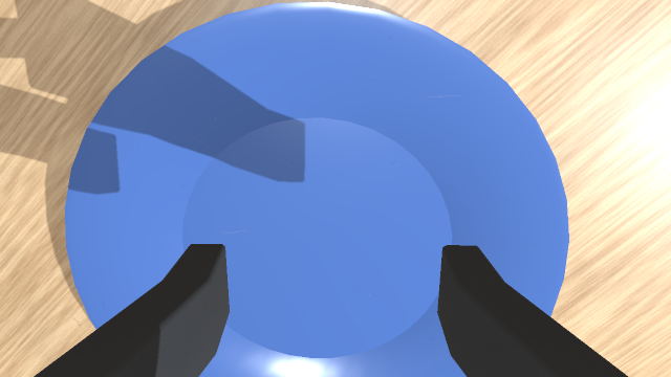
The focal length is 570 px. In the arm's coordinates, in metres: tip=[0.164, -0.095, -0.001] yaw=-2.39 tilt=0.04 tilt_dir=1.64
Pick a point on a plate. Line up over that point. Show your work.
Plate: pixel (315, 187)
Spot straight below the gripper: (338, 193)
Gap right in the picture ~ -0.009 m
Gap up in the picture ~ 0.003 m
Picture right, in the arm's axes = (cos(yaw), sin(yaw)) = (cos(-2.39), sin(-2.39)) = (-0.731, -0.683)
Picture up, in the arm's axes = (-sin(yaw), cos(yaw)) = (0.683, -0.731)
Move = gap right * picture right + gap up * picture up = -0.009 * (-0.731, -0.683) + 0.003 * (0.683, -0.731) = (0.009, 0.004) m
New position = tip + move = (0.164, -0.095) + (0.009, 0.004) = (0.173, -0.091) m
Length of the move = sqrt(0.009**2 + 0.004**2) = 0.010 m
Lined up before moving (within 0.02 m)? 0.010 < 0.02, so yes
